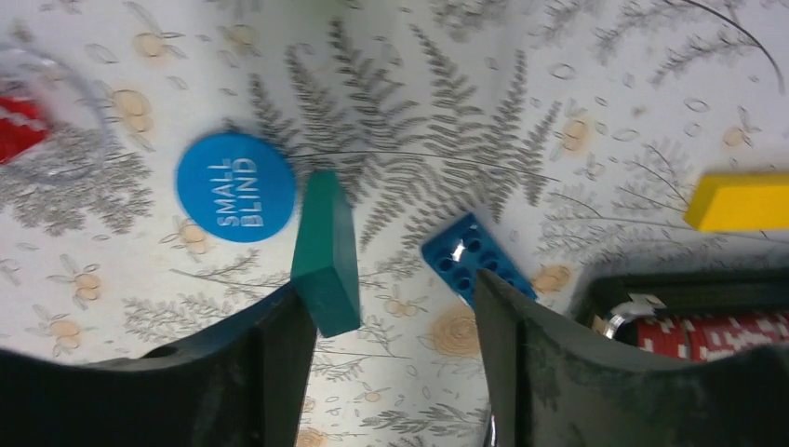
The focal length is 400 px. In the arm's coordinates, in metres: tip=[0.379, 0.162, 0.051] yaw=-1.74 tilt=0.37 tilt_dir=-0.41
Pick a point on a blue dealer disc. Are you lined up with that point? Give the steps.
Blue dealer disc: at (234, 176)
Spot straight below the gripper: (388, 217)
Offset right in the image ≈ -0.065 m
Offset up in the image ≈ 0.025 m
Image right, in the arm's axes = (cos(yaw), sin(yaw)) = (cos(-1.74), sin(-1.74)) = (-0.168, -0.986)
Image up, in the arm's axes = (-sin(yaw), cos(yaw)) = (0.986, -0.168)
Move = offset right × image right + offset up × image up = -0.065 × (-0.168, -0.986) + 0.025 × (0.986, -0.168) = (0.036, 0.060) m
New position = tip + move = (0.379, 0.162) + (0.036, 0.060) = (0.415, 0.222) m
Distance to move = √(0.036² + 0.060²) = 0.070 m
Lined up (within 0.02 m)? 0.070 ≥ 0.02, so no
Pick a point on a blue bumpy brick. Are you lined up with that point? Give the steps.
Blue bumpy brick: at (461, 251)
Spot straight below the gripper: (388, 217)
Offset right in the image ≈ 0.034 m
Offset up in the image ≈ -0.016 m
Image right, in the arm's axes = (cos(yaw), sin(yaw)) = (cos(-1.74), sin(-1.74)) = (-0.168, -0.986)
Image up, in the arm's axes = (-sin(yaw), cos(yaw)) = (0.986, -0.168)
Move = offset right × image right + offset up × image up = 0.034 × (-0.168, -0.986) + (-0.016) × (0.986, -0.168) = (-0.021, -0.031) m
New position = tip + move = (0.379, 0.162) + (-0.021, -0.031) = (0.358, 0.131) m
Distance to move = √((-0.021)² + (-0.031)²) = 0.037 m
Lined up (within 0.02 m)? 0.037 ≥ 0.02, so no
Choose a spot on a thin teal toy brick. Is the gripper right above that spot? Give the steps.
Thin teal toy brick: at (324, 270)
Spot straight below the gripper: (388, 217)
Offset right in the image ≈ -0.023 m
Offset up in the image ≈ 0.020 m, ignoring height (the point only appears below the landing spot because of the viewpoint)
Image right, in the arm's axes = (cos(yaw), sin(yaw)) = (cos(-1.74), sin(-1.74)) = (-0.168, -0.986)
Image up, in the arm's axes = (-sin(yaw), cos(yaw)) = (0.986, -0.168)
Move = offset right × image right + offset up × image up = -0.023 × (-0.168, -0.986) + 0.020 × (0.986, -0.168) = (0.024, 0.019) m
New position = tip + move = (0.379, 0.162) + (0.024, 0.019) = (0.403, 0.181) m
Distance to move = √(0.024² + 0.019²) = 0.031 m
Lined up (within 0.02 m)? 0.031 ≥ 0.02, so no
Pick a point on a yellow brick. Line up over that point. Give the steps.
Yellow brick: at (741, 202)
Spot straight below the gripper: (388, 217)
Offset right in the image ≈ 0.168 m
Offset up in the image ≈ 0.004 m
Image right, in the arm's axes = (cos(yaw), sin(yaw)) = (cos(-1.74), sin(-1.74)) = (-0.168, -0.986)
Image up, in the arm's axes = (-sin(yaw), cos(yaw)) = (0.986, -0.168)
Move = offset right × image right + offset up × image up = 0.168 × (-0.168, -0.986) + 0.004 × (0.986, -0.168) = (-0.024, -0.166) m
New position = tip + move = (0.379, 0.162) + (-0.024, -0.166) = (0.355, -0.004) m
Distance to move = √((-0.024)² + (-0.166)²) = 0.168 m
Lined up to begin with (within 0.02 m)? 0.168 ≥ 0.02, so no
